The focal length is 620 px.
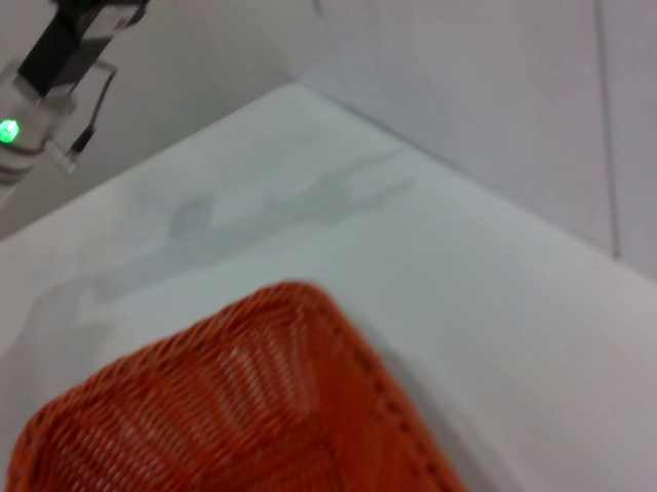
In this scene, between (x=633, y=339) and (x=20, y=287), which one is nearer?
(x=633, y=339)

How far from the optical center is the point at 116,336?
58.3cm

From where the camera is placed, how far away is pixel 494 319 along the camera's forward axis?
44.3 centimetres

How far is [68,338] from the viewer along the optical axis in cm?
60.7

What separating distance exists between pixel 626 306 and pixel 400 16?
0.926ft

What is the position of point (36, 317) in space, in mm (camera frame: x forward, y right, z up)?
(657, -313, -73)

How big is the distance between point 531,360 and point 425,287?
11.0cm

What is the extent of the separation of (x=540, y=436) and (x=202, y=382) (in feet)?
0.708

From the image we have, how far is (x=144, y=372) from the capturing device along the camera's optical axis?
1.323 feet

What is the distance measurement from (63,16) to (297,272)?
0.274 metres

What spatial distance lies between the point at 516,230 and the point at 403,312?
0.116 m

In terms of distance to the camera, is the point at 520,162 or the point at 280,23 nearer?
the point at 520,162

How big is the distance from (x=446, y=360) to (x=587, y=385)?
0.303ft

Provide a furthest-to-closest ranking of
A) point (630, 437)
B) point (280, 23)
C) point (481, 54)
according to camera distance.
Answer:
point (280, 23), point (481, 54), point (630, 437)

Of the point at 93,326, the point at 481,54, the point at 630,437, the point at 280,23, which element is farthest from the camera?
the point at 280,23

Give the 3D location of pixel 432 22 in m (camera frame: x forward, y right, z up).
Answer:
(0.468, 0.073, 0.169)

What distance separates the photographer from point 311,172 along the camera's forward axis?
27.20 inches

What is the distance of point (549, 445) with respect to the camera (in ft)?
1.185

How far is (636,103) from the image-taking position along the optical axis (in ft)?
1.094

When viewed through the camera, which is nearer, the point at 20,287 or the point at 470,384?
the point at 470,384

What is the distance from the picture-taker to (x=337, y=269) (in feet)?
1.793

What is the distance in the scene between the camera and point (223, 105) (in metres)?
1.103

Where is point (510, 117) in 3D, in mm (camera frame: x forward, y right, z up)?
(447, 125, 93)
